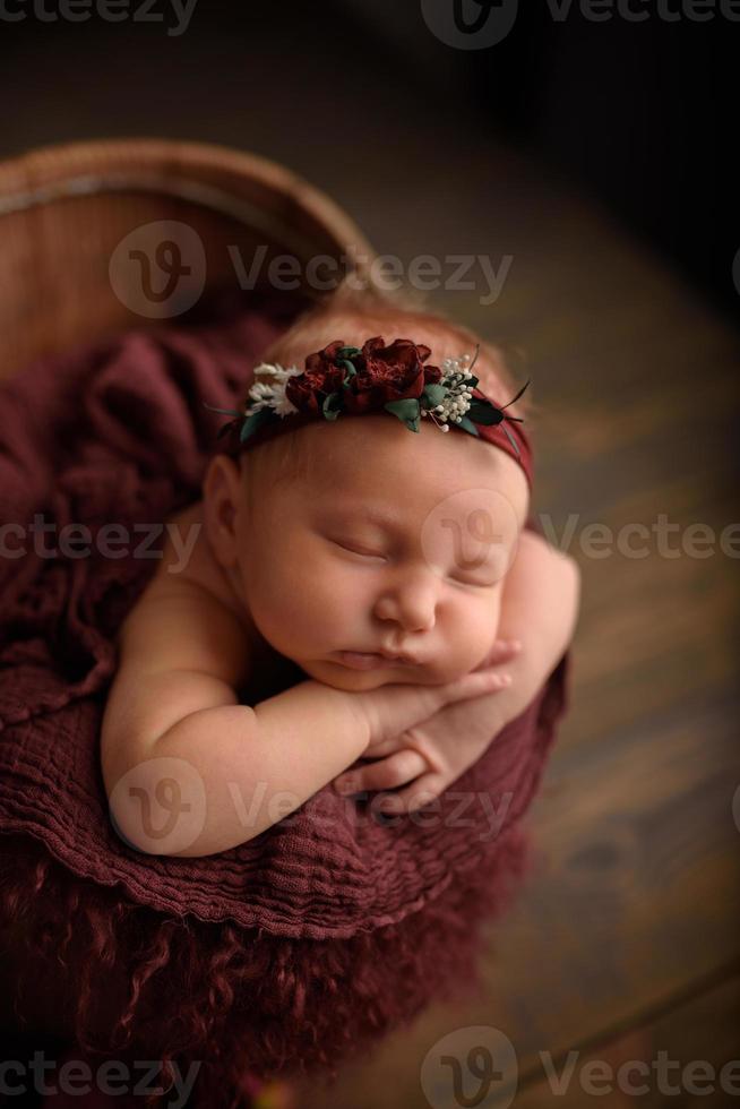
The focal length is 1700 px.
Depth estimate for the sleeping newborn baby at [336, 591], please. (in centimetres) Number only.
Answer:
53.5
